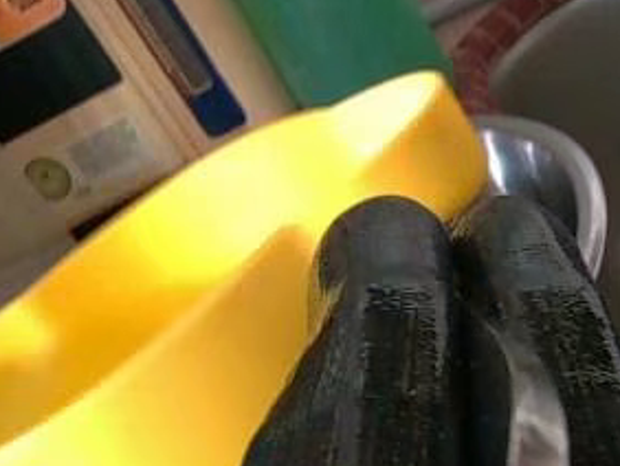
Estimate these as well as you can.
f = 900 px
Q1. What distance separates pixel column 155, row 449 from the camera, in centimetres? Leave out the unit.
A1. 13.0

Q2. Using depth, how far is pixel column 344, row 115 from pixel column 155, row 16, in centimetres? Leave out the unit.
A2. 16.1

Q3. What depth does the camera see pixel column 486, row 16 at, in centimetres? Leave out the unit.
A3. 40.9

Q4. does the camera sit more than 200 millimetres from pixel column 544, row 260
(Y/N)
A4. N

